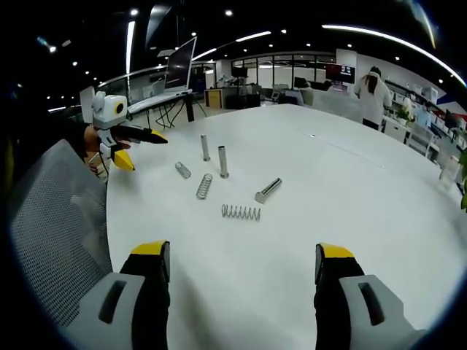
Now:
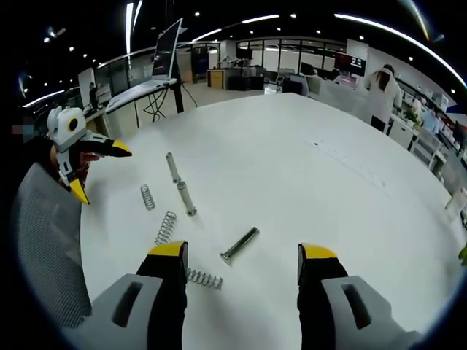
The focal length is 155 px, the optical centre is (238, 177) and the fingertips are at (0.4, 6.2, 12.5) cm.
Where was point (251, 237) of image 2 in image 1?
[277, 184]
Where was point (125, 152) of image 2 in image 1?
[162, 139]
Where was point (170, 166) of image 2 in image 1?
[203, 146]
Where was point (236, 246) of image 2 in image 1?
[268, 187]
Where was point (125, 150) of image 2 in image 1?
[163, 138]
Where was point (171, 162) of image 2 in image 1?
[205, 142]
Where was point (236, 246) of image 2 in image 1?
[266, 188]
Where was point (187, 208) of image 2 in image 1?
[221, 172]
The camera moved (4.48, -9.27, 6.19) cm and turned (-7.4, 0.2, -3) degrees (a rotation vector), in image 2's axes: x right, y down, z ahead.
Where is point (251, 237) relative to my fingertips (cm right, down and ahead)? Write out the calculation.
In image 1: (277, 184)
Lens distortion: small
Corrected for the turn = (277, 184) rotated by (7.4, -0.2, 3) degrees = (277, 166)
Parallax in y = 166 - 237 = -71 px
Pixels from centre = 166 - 177 = -11 px
Depth = (focal length * move down - pixels from centre * move ahead) / parallax = (155 * (-9.27) - (-11) * 6.19) / (-71) = (-1436.85 - (-68.09)) / (-71) = -1368.76 / (-71) = 19.3 cm
Right of the camera ≈ 1.7 cm
Down from the camera ≈ 7.9 cm
From the fingertips = (right, down, depth) - fingertips = (1.7, 7.9, 19.3) - (0.4, 6.2, 12.5) = (1.3, 1.7, 6.8) cm
Would the fingertips close on that exact spot? no
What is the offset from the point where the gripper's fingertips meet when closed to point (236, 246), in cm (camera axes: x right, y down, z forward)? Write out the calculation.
In image 1: (268, 187)
Lens distortion: small
Corrected for the turn = (268, 187) rotated by (7.4, -0.2, 3) degrees = (267, 169)
Parallax in y = 169 - 246 = -77 px
Pixels from centre = 169 - 177 = -8 px
Depth = (focal length * move down - pixels from centre * move ahead) / parallax = (155 * (-9.27) - (-8) * 6.19) / (-77) = (-1436.85 - (-49.52)) / (-77) = -1387.33 / (-77) = 18.0 cm
Right of the camera ≈ -0.3 cm
Down from the camera ≈ 8.6 cm
From the fingertips = (right, down, depth) - fingertips = (-0.3, 8.6, 18.0) - (0.4, 6.2, 12.5) = (-0.7, 2.4, 5.5) cm
Would the fingertips close on that exact spot? no
